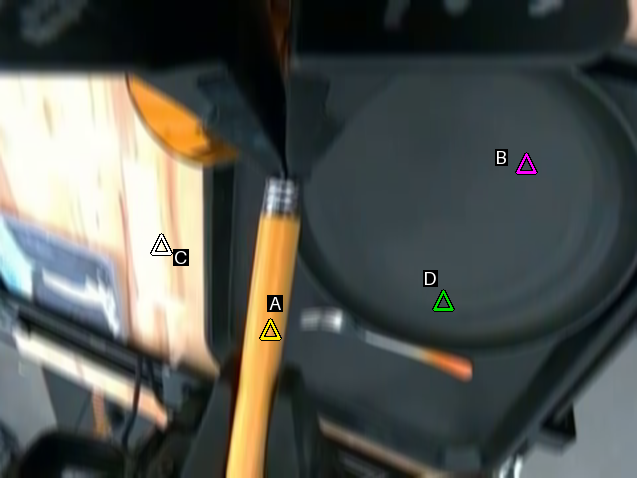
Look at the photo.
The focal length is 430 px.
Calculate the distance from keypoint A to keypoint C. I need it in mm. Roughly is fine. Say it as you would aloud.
four hundred thirty-two millimetres
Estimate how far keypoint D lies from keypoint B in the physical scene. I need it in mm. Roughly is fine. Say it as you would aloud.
one hundred thirty-eight millimetres
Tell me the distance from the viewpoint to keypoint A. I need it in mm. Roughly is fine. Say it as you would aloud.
ninety-six millimetres
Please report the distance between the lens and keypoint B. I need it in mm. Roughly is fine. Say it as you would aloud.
two hundred eighty-one millimetres
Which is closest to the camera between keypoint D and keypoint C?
keypoint D
